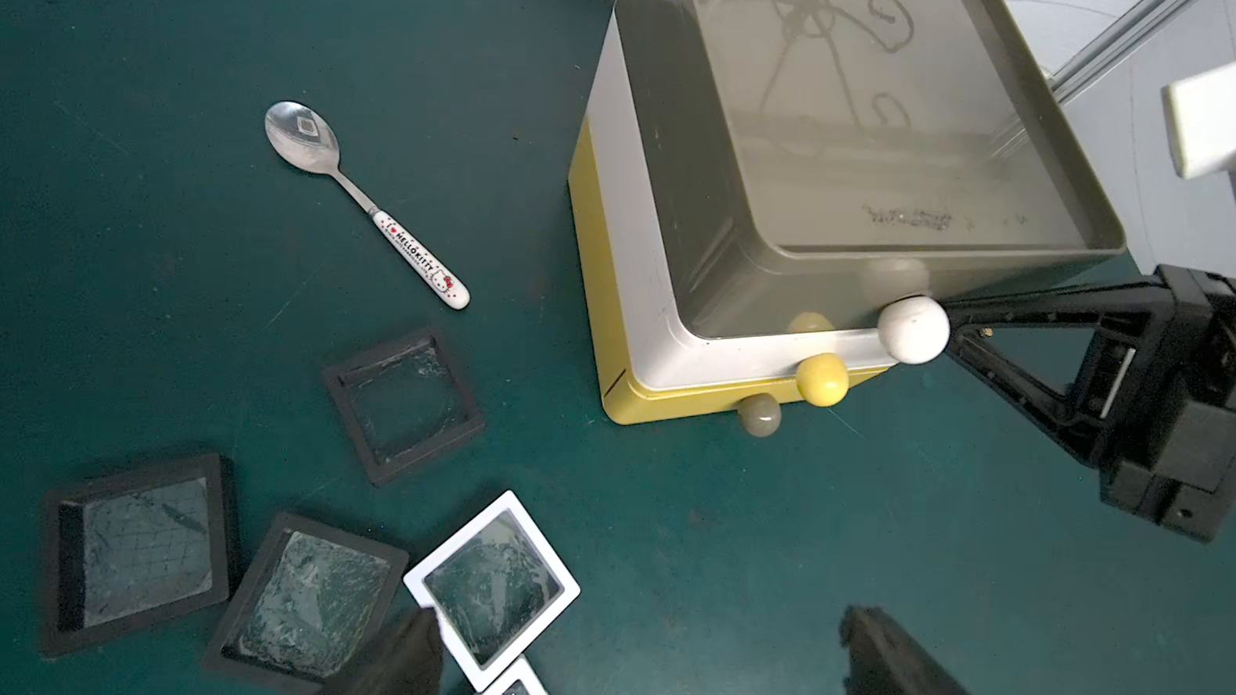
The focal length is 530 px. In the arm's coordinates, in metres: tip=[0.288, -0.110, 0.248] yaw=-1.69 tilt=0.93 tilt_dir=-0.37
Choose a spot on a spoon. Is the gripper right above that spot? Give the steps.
Spoon: pixel (299, 131)
Going straight down, the gripper lands at: (516, 609)
Error right in the image ≈ -0.166 m
Error up in the image ≈ 0.265 m
Image right, in the arm's axes = (cos(yaw), sin(yaw)) = (cos(-1.69), sin(-1.69)) = (-0.119, -0.993)
Image up, in the arm's axes = (-sin(yaw), cos(yaw)) = (0.993, -0.119)
Move = error right · image right + error up · image up = -0.166 · (-0.119, -0.993) + 0.265 · (0.993, -0.119) = (0.283, 0.133) m
Target = tip + move = (0.288, -0.110) + (0.283, 0.133) = (0.571, 0.023) m
Distance to move = √(0.283² + 0.133²) = 0.313 m
Lined up (within 0.02 m)? 0.313 ≥ 0.02, so no
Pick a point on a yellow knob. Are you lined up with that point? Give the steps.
Yellow knob: pixel (820, 372)
Going straight down, the gripper lands at: (516, 609)
Error right in the image ≈ 0.138 m
Error up in the image ≈ 0.109 m
Image right, in the arm's axes = (cos(yaw), sin(yaw)) = (cos(-1.69), sin(-1.69)) = (-0.119, -0.993)
Image up, in the arm's axes = (-sin(yaw), cos(yaw)) = (0.993, -0.119)
Move = error right · image right + error up · image up = 0.138 · (-0.119, -0.993) + 0.109 · (0.993, -0.119) = (0.092, -0.150) m
Target = tip + move = (0.288, -0.110) + (0.092, -0.150) = (0.380, -0.260) m
Distance to move = √(0.092² + (-0.150)²) = 0.176 m
Lined up (within 0.02 m)? 0.176 ≥ 0.02, so no
